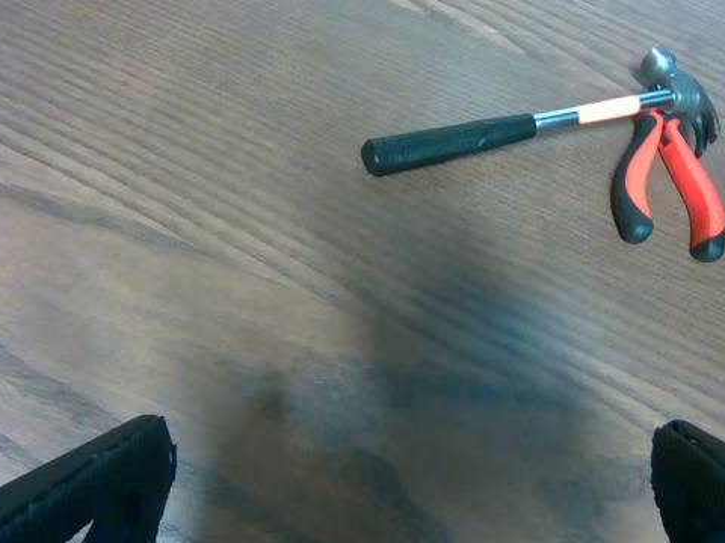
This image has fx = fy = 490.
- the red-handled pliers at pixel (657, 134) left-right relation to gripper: right
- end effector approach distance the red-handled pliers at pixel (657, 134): 179 mm
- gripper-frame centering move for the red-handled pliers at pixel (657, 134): 122 mm right; 27 mm up
